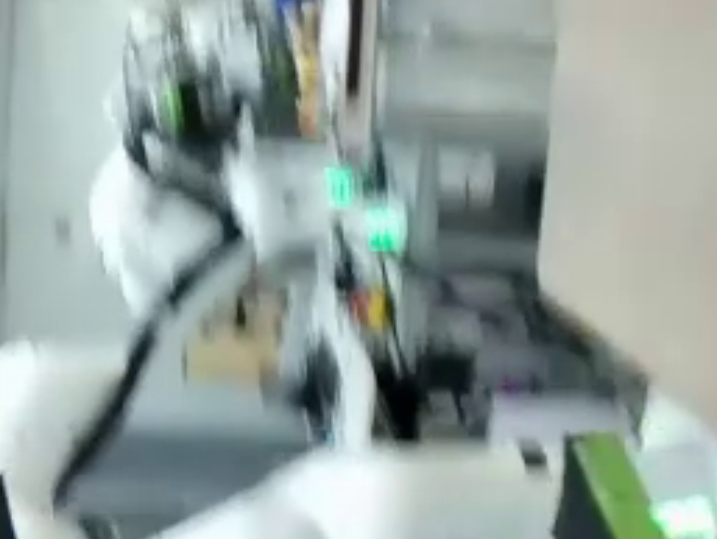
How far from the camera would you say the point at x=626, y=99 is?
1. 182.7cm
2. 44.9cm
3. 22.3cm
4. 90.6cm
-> 4
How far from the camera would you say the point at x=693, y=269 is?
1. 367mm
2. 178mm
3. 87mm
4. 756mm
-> 4
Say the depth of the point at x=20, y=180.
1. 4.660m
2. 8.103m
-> 1
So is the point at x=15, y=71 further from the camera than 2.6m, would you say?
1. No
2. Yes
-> 2
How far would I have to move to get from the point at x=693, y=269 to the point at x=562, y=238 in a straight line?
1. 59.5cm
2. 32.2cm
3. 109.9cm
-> 2
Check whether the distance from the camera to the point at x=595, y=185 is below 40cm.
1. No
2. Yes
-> 1
